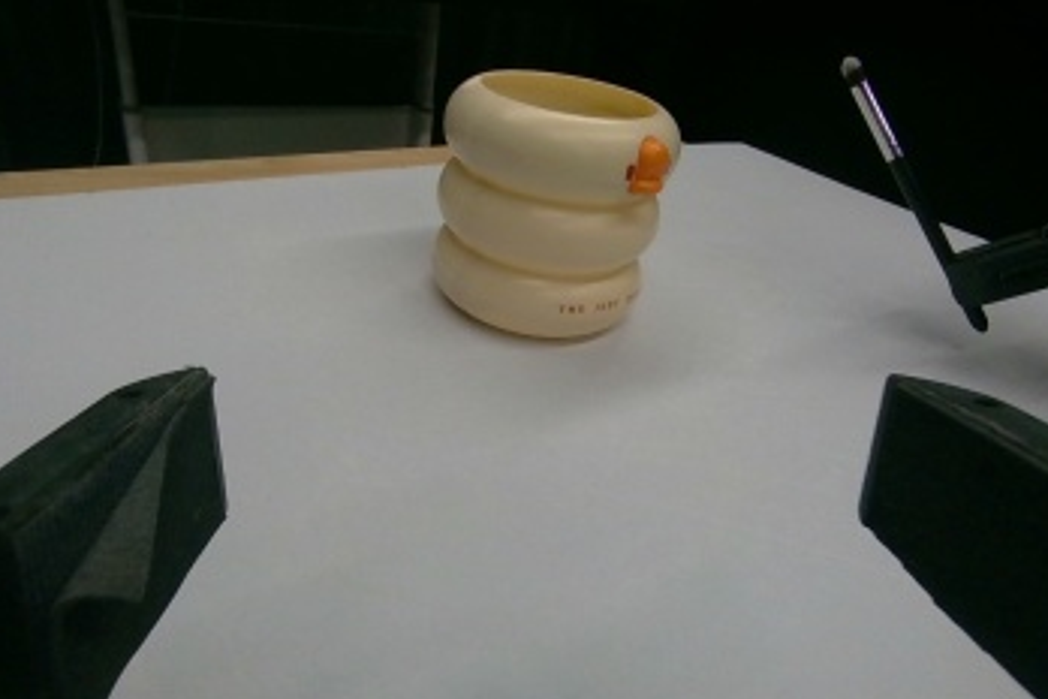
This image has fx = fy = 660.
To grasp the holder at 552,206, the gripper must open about 9.8cm.
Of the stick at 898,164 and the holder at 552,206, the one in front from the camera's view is the holder.
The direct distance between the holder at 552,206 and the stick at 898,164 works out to 18.4cm.
